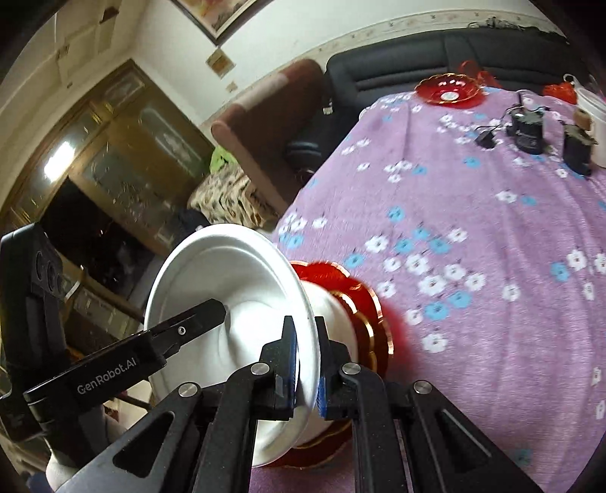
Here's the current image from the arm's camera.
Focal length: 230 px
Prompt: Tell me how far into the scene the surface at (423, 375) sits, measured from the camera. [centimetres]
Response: 15.7 centimetres

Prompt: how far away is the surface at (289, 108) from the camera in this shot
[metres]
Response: 1.203 metres

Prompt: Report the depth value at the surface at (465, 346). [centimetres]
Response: 14.9 centimetres

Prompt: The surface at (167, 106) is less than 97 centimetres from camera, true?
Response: no

